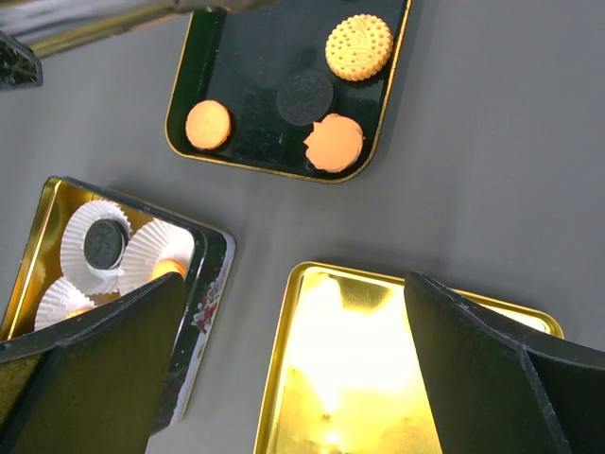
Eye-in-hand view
* **more remote of point (464, 440) and point (190, 149):** point (190, 149)
* **point (363, 177) z-depth:** 27.4 cm
* **point (369, 126) depth estimate:** 27.0 cm
* **point (251, 165) camera distance:** 29.0 cm
* **range to point (486, 111):** 24.8 cm
